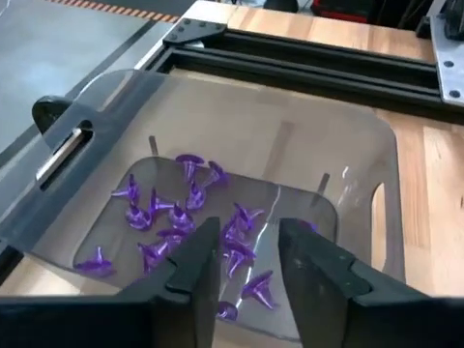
* **left-right and up-down from the gripper's centerline to the tiny purple plastic funnel-shaped trinket at x=256, y=290:** 0.5 in to the right and 3.2 in down
* **the tiny purple spiky plastic trinket at x=130, y=191 side relative to gripper (left/right):** Left
* **the tiny purple plastic funnel-shaped trinket at x=256, y=290 forward distance from tips along the approach axis:** 2.7 in
